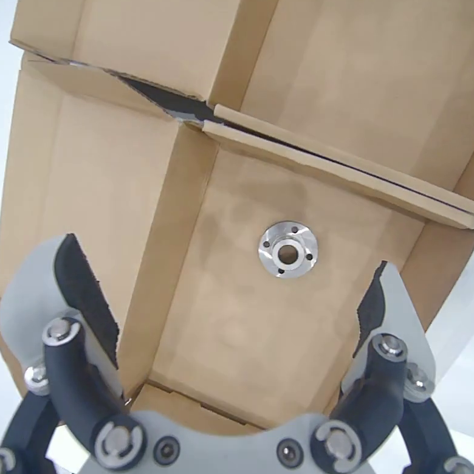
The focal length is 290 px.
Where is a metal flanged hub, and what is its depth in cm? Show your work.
Position in the image: (287, 248)
Edges: (257, 249), (317, 249)
Size in the image = 317 - 257 = 60 px
Physical size ≈ 5.7 cm
Distance from the camera = focal length · physical size / size in the image = 290 · 5.7 / 60 = 27.6 cm
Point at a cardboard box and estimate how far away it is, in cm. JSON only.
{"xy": [384, 83], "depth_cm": 23.8}
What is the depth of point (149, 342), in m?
0.320
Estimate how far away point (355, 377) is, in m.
0.080
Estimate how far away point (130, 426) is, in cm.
6.1
